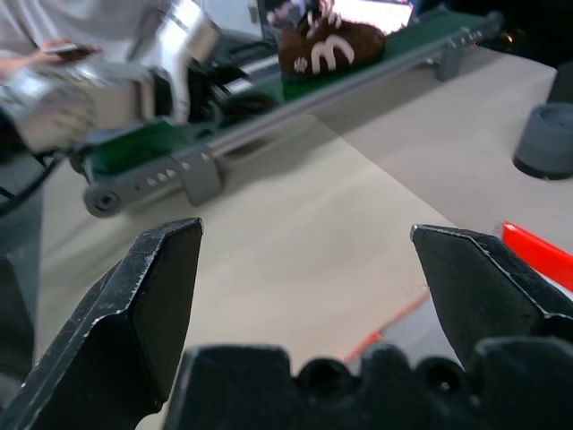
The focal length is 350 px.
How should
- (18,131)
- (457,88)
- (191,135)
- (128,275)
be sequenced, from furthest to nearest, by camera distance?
(457,88), (191,135), (18,131), (128,275)

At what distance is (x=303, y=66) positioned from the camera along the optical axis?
1.409 ft

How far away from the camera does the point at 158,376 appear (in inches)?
2.61

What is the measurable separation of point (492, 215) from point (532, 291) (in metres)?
0.339

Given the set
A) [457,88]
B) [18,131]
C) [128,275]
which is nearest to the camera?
[128,275]

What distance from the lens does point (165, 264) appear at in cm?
7.3

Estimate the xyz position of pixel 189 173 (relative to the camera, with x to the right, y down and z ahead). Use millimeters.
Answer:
(-98, -44, 375)

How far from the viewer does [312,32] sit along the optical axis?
1.362ft

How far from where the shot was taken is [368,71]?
434mm

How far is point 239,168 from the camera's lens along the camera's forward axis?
0.476 m

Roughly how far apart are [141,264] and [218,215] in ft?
1.166

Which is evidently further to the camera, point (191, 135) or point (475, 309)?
point (191, 135)

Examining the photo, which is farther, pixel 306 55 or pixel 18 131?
pixel 306 55

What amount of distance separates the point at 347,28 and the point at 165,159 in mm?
270

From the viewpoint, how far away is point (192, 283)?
0.092m

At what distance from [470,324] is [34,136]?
32.9 cm

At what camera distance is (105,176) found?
0.341 metres

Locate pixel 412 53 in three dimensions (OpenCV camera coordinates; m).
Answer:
(0.171, -0.211, 0.460)

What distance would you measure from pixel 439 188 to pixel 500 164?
88mm

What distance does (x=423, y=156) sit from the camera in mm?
444

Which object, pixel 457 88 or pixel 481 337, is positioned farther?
pixel 457 88

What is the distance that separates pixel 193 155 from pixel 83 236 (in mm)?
182

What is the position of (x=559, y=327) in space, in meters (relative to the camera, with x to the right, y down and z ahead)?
(0.047, 0.019, 0.060)
